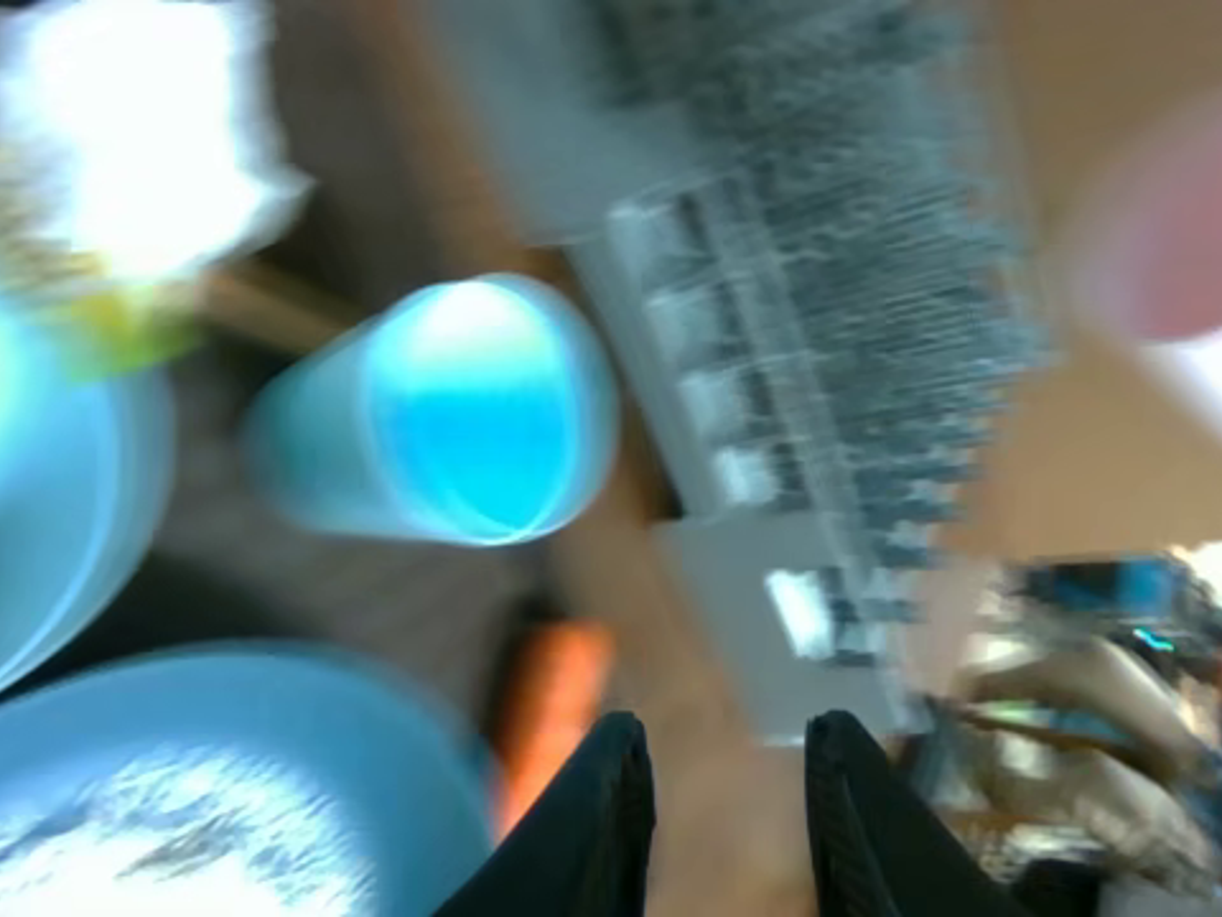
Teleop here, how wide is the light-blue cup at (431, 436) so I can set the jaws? Side to side, the width of the light-blue cup at (431, 436) is about 0.067m.
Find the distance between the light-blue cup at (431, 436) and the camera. The range from the camera to the light-blue cup at (431, 436) is 0.286m.
